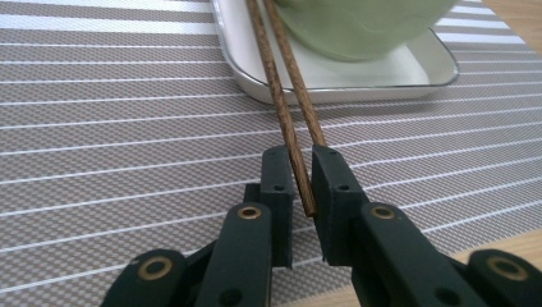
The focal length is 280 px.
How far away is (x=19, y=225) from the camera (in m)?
0.095

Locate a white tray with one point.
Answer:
(384, 70)

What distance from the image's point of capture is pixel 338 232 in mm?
78

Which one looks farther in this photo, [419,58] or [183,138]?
[419,58]

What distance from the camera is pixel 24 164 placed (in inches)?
4.18

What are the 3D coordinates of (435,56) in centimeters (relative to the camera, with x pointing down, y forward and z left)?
(-6.6, 18.8, -11.3)

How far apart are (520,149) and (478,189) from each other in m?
0.059

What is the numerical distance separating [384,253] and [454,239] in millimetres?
99

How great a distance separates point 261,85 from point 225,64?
49mm

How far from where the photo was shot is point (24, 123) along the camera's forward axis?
115 millimetres

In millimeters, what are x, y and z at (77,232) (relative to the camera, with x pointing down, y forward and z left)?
(28, 98, 69)

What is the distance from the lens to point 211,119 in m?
0.136

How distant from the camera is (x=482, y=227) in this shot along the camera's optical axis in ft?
0.454

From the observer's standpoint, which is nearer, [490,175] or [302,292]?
[302,292]

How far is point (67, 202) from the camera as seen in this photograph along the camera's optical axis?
0.103 meters

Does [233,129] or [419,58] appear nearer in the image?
[233,129]

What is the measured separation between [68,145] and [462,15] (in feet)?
1.093

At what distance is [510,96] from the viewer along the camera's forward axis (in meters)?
0.208

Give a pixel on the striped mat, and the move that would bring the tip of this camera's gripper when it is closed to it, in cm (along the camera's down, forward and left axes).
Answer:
[115, 128], offset (-1.7, 1.0, 7.9)
